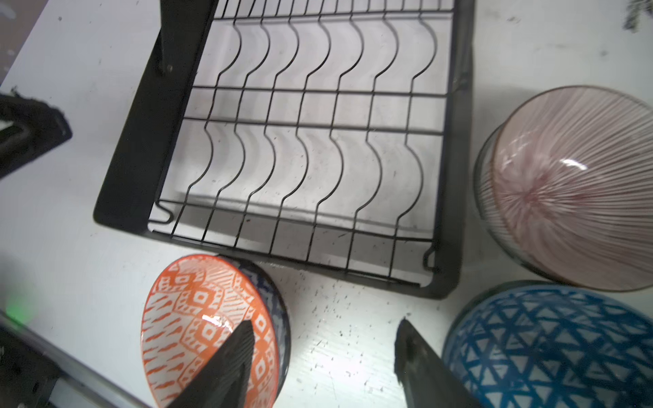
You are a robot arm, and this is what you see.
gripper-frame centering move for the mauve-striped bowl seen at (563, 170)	18 centimeters to the right; 3 centimeters up
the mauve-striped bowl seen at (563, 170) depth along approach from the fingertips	10 centimeters
